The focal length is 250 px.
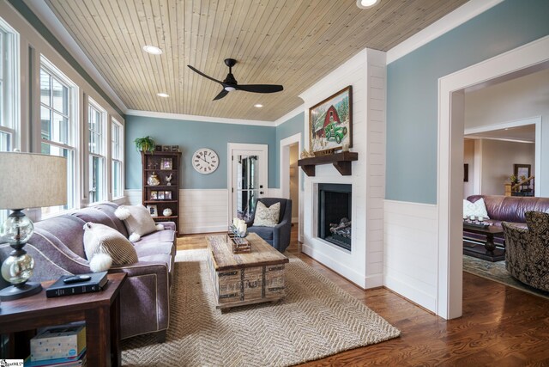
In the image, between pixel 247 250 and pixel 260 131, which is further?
pixel 260 131

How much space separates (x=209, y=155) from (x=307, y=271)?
11.9ft

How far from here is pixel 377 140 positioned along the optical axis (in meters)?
2.93

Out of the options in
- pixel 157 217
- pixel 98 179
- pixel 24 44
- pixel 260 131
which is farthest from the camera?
pixel 260 131

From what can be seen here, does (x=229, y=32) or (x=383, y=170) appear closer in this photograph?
(x=229, y=32)

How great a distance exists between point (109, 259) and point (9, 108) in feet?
4.38

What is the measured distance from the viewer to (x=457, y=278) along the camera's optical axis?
2301 millimetres

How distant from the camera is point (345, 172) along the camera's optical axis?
3137mm

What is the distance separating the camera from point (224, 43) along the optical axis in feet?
8.75

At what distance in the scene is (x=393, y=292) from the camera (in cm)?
280

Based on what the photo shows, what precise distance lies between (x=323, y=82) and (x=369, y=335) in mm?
3131

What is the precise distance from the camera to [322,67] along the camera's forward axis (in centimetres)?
327

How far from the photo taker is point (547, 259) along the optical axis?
2631 mm

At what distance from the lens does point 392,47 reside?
279cm

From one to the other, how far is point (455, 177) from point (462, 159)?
0.67 feet

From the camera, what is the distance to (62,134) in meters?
2.74

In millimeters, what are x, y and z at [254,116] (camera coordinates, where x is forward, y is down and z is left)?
(5738, -1521, 458)

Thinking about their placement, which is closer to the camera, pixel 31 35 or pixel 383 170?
pixel 31 35

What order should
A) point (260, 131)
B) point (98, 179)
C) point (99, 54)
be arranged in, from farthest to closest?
point (260, 131) > point (98, 179) > point (99, 54)

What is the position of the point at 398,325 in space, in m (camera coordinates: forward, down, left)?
(2.15, 1.21, -1.06)

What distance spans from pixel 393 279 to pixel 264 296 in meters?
1.48

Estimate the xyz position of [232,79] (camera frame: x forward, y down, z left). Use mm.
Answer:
(3055, -1256, 504)

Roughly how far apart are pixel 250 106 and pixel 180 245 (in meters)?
2.98
